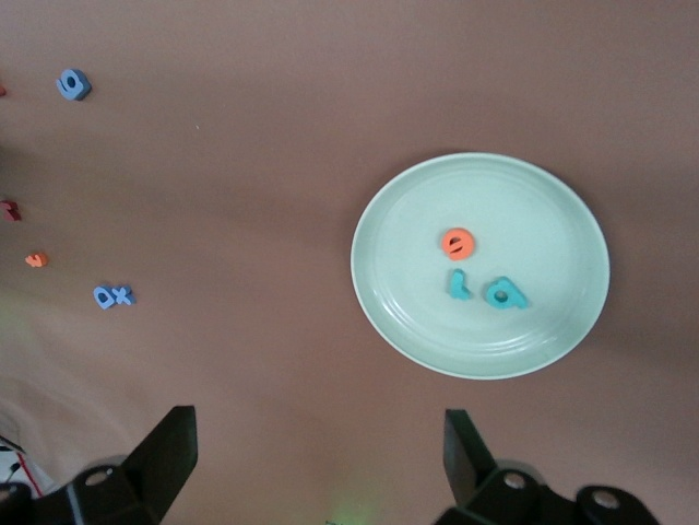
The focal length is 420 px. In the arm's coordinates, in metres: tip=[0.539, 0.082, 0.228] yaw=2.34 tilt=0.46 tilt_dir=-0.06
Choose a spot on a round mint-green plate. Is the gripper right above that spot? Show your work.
Round mint-green plate: at (537, 235)
Spot straight below the gripper: (426, 232)
Error right in the picture: about 0.085 m
Error up in the picture: about 0.008 m
Picture right, in the arm's axes = (cos(yaw), sin(yaw)) = (cos(2.34), sin(2.34)) = (-0.696, 0.718)
Picture up, in the arm's axes = (-sin(yaw), cos(yaw)) = (-0.718, -0.696)
Move = error right * picture right + error up * picture up = 0.085 * (-0.696, 0.718) + 0.008 * (-0.718, -0.696) = (-0.065, 0.055) m
New position = tip + move = (0.539, 0.082) + (-0.065, 0.055) = (0.474, 0.137) m
Length of the move = sqrt((-0.065)^2 + 0.055^2) = 0.085 m
Lined up (within 0.02 m)? 0.085 >= 0.02, so no
